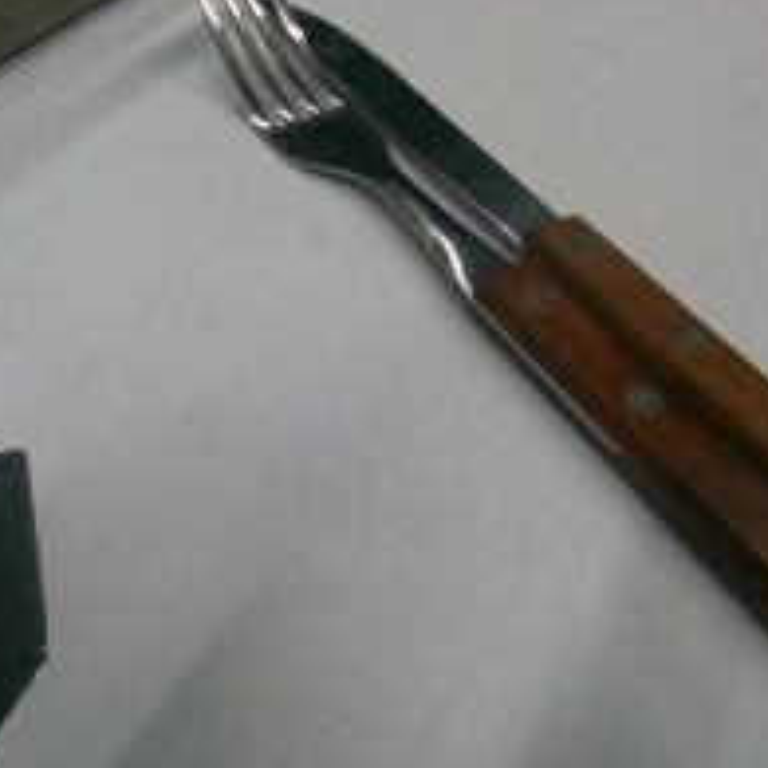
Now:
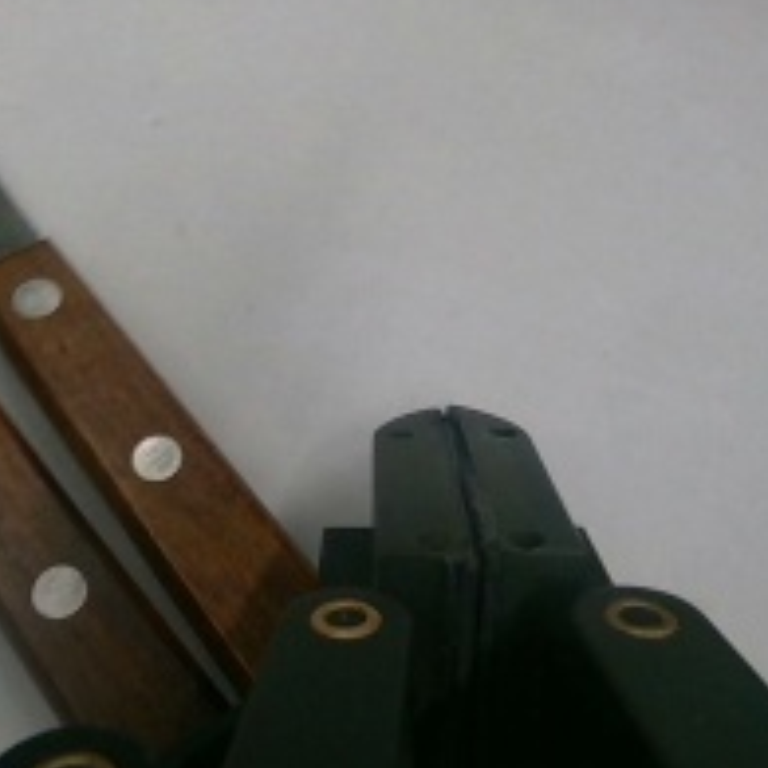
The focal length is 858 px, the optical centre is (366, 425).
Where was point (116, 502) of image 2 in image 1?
[665, 358]
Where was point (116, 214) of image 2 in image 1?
[591, 216]
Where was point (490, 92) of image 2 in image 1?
out of view
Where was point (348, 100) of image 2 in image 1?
[733, 161]
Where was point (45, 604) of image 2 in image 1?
[635, 406]
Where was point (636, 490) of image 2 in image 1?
out of view
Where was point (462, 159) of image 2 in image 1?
out of view
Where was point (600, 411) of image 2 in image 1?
out of view
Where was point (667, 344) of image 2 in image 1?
out of view
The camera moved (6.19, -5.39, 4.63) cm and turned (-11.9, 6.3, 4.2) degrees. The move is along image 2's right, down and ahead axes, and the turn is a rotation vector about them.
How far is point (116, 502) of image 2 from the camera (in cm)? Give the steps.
Match in image 1: (665, 358)
Lens distortion: small
Without the rotation = (665, 358) rotated by (11.9, -6.3, -4.2) degrees = (560, 159)
Disparity in x = 560 − 116 = 444 px
Pixels from centre = 560 − 366 = 194 px
Depth = (focal length × move right − pixels from centre × move ahead) / disparity = (858 × 6.19 − 194 × 4.63) / 444 = (5311.02 − 898.22) / 444 = 4412.8 / 444 = 9.9 cm
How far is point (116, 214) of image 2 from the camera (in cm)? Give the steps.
Match in image 1: (591, 216)
Lens distortion: small
Without the rotation = (591, 216) rotated by (11.9, -6.3, -4.2) degrees = (482, 7)
Disparity in x = 482 − 116 = 366 px
Pixels from centre = 482 − 366 = 116 px
Depth = (focal length × move right − pixels from centre × move ahead) / disparity = (858 × 6.19 − 116 × 4.63) / 366 = (5311.02 − 537.08) / 366 = 4773.94 / 366 = 13.0 cm
